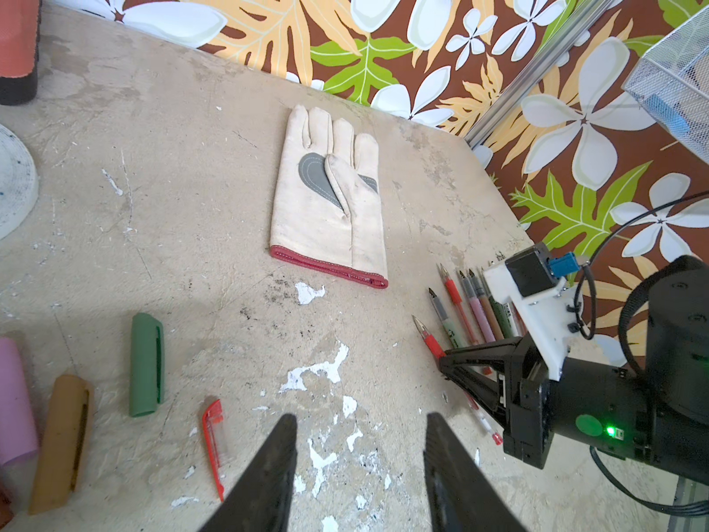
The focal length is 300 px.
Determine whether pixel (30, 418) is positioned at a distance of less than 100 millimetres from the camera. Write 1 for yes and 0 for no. 0
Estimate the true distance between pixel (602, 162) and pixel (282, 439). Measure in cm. around 73.9 centimetres
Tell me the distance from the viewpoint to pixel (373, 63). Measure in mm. around 509 millimetres
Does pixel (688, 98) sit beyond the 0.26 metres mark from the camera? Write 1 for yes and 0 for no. 1
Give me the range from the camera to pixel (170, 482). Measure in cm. around 17.0 centimetres
